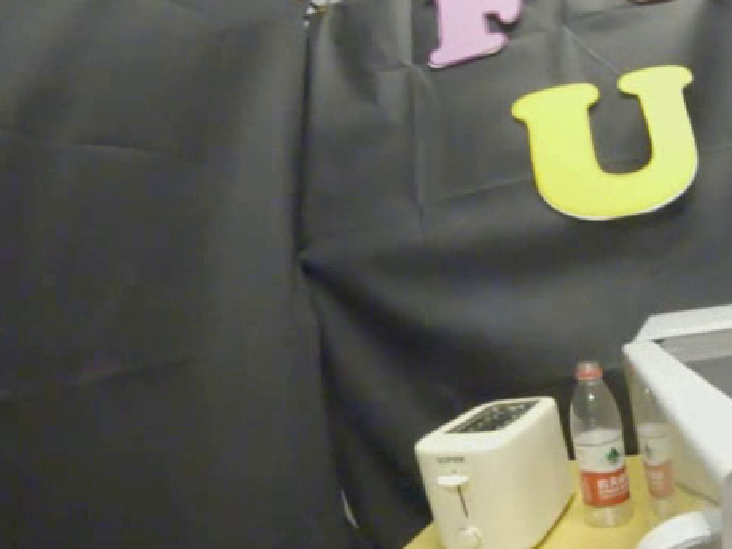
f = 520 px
Q1. Can you tell how far point (557, 494) is from the camera (metres)? Leave out the unit.
A1. 0.618

Q2. Roughly how much farther back than point (479, 416) is point (366, 510) (metres)? Leave out the unit.
A2. 0.379

Q3. Give the depth of point (452, 8) relative to the camera. Measure in metres. Leave out the unit.
A3. 1.137

